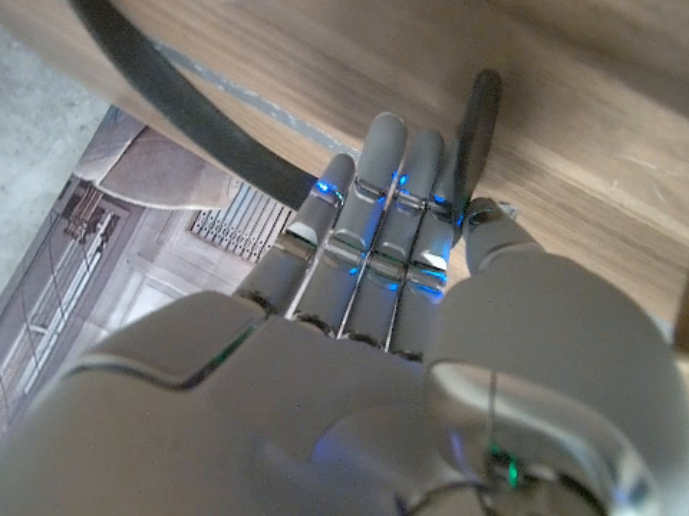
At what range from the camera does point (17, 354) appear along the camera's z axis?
1.675 feet

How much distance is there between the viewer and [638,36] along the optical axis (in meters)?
0.067

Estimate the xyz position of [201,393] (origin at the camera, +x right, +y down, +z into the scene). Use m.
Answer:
(-0.024, 0.022, 0.057)

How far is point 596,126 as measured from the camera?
0.090 metres

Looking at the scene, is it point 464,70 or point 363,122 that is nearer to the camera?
point 464,70

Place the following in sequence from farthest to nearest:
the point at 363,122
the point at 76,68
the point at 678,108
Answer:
the point at 76,68 → the point at 363,122 → the point at 678,108

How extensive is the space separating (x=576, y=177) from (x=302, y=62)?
0.415 feet

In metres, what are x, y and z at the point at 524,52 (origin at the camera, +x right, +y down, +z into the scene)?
(0.051, -0.053, 0.086)

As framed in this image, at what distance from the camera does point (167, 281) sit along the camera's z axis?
1.694 feet

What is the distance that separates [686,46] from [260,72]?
0.586 feet

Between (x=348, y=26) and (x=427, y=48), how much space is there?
3.2cm

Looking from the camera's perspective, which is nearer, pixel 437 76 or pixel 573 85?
pixel 573 85

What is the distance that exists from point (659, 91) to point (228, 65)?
0.205 metres

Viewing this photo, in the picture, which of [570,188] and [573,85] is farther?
[570,188]

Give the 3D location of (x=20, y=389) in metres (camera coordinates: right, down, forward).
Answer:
(-0.464, 0.177, 0.506)

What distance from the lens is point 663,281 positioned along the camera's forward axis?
0.127m

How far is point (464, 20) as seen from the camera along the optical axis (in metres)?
0.090

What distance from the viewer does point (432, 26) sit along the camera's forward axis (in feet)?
0.320

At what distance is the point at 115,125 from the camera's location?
0.552 meters

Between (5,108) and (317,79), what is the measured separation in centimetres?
62.2

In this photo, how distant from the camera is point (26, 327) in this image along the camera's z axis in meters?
0.514

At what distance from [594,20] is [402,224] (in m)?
0.070

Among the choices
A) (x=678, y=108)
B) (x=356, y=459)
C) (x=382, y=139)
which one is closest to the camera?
(x=356, y=459)
